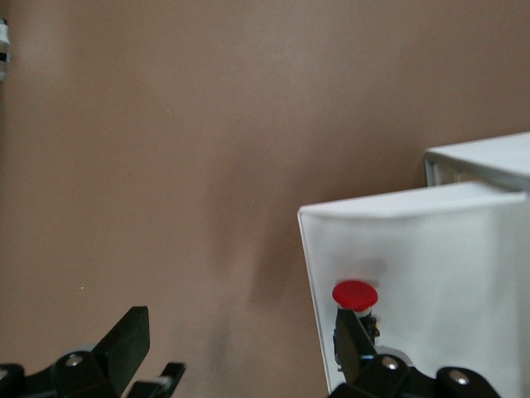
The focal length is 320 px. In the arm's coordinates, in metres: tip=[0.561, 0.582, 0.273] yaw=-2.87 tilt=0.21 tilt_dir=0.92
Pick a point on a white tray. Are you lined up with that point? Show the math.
White tray: pixel (431, 265)
Going straight down, the gripper lands at: (292, 194)
Error right in the picture ~ 0.125 m
Error up in the picture ~ -0.015 m
Picture right, in the arm's axes = (cos(yaw), sin(yaw)) = (cos(-2.87), sin(-2.87)) = (-0.963, -0.268)
Picture up, in the arm's axes = (-sin(yaw), cos(yaw)) = (0.268, -0.963)
Move = error right * picture right + error up * picture up = 0.125 * (-0.963, -0.268) + (-0.015) * (0.268, -0.963) = (-0.124, -0.019) m
Target = tip + move = (0.561, 0.582) + (-0.124, -0.019) = (0.437, 0.563) m
Distance to move = sqrt((-0.124)**2 + (-0.019)**2) = 0.125 m
Lined up (within 0.02 m)? 0.125 >= 0.02, so no
